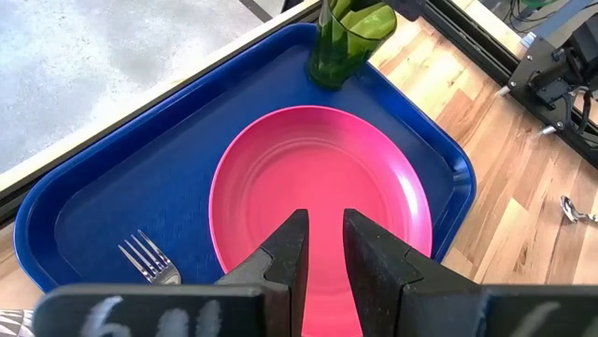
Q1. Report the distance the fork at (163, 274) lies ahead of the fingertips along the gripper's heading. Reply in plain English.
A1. For the fingertips to be even with the fork at (163, 274), the arm must advance 0.137m.

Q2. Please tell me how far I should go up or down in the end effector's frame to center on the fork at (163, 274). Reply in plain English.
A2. The gripper's vertical error to the fork at (163, 274), expressed in its own frame, is 0.133m down.

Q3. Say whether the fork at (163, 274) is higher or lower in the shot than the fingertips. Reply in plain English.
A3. In the shot, the fork at (163, 274) appears lower than the fingertips.

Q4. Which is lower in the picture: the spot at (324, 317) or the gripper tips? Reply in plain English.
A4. In the picture, the spot at (324, 317) appears lower than the gripper tips.

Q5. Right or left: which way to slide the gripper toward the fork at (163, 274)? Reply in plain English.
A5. Horizontally, the fork at (163, 274) is offset from the gripper to the left.

